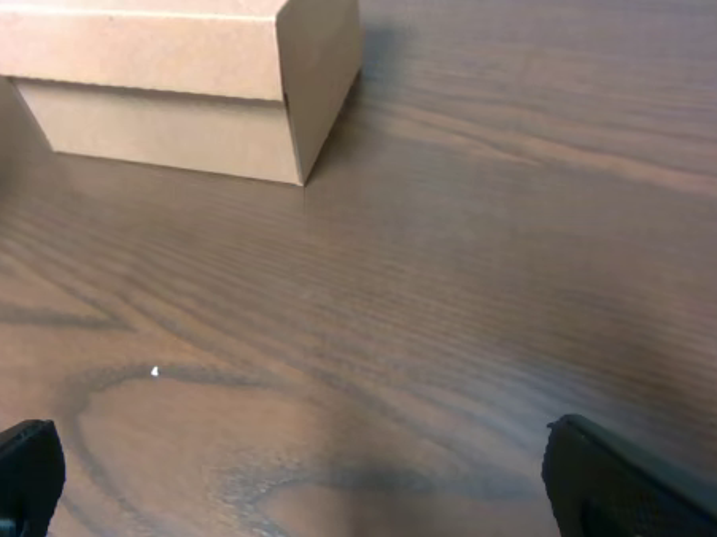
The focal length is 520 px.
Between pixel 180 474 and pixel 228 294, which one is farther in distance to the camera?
pixel 228 294

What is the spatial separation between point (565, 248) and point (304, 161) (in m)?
0.15

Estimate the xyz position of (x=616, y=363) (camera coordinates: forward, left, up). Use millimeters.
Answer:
(231, -108, -40)

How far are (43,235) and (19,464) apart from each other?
263 millimetres

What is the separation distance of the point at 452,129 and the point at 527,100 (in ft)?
0.18

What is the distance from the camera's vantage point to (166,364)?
0.24 meters

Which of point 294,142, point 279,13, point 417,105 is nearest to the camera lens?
point 279,13

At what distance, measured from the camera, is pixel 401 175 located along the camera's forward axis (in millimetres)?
310

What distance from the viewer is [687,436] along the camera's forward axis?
0.21 m

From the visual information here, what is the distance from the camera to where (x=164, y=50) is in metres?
0.25

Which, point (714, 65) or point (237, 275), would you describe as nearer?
point (237, 275)

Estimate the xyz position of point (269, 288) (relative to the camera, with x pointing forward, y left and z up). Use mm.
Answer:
(263, 46, -10)

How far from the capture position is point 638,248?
10.55 inches

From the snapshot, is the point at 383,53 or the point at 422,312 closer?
the point at 422,312

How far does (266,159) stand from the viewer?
297 millimetres

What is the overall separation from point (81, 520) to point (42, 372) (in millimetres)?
79

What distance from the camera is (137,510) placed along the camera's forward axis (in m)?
0.20

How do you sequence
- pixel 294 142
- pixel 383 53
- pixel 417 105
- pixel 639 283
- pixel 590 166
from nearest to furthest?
pixel 639 283 < pixel 294 142 < pixel 590 166 < pixel 417 105 < pixel 383 53

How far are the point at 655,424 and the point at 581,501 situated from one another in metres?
0.15

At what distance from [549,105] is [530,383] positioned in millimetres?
196

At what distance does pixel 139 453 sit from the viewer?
212mm

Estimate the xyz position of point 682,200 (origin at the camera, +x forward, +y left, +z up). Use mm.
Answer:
(286, -166, 35)

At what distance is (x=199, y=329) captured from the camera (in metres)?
0.25
